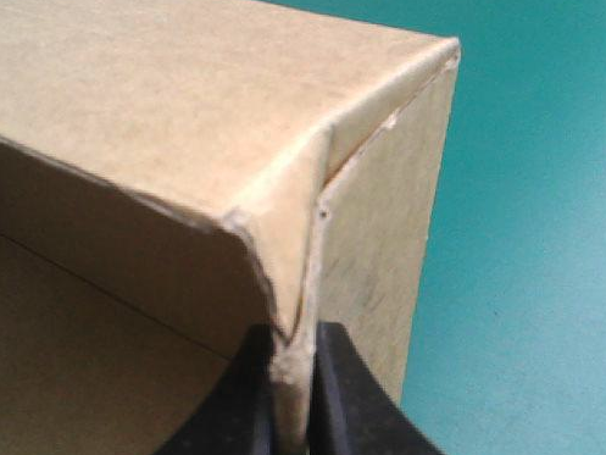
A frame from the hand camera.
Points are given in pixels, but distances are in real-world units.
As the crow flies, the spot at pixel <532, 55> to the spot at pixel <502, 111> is 7 centimeters.
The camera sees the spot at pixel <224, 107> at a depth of 11 centimeters.
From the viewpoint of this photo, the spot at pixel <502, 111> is 40 centimeters away.
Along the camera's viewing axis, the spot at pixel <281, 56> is 13 centimeters out.
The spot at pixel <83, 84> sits 12 centimeters from the camera.
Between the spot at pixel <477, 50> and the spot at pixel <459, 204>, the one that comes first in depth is the spot at pixel <459, 204>.
